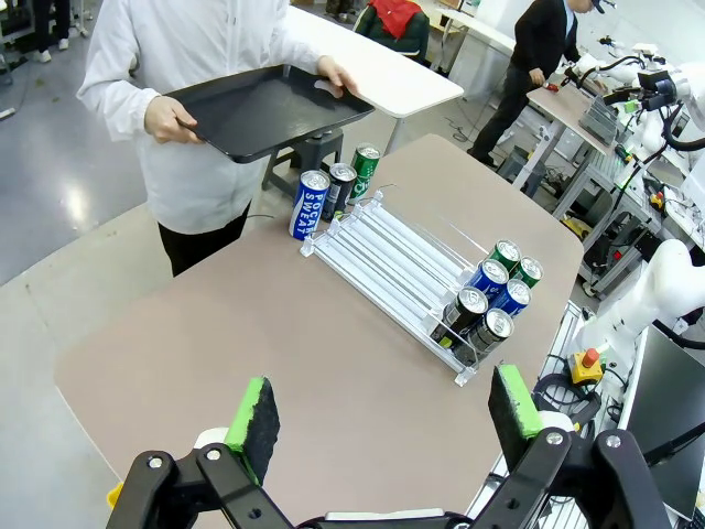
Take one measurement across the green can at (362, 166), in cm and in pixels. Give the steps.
Real span ~ 13.5 cm
Opposite edges: (349, 203), (371, 144)
Span in pixels = sqrt((371 - 349)**2 + (203 - 144)**2) = 63 px
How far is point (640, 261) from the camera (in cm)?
209.7
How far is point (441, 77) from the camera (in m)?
1.581
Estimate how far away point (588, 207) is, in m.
2.772
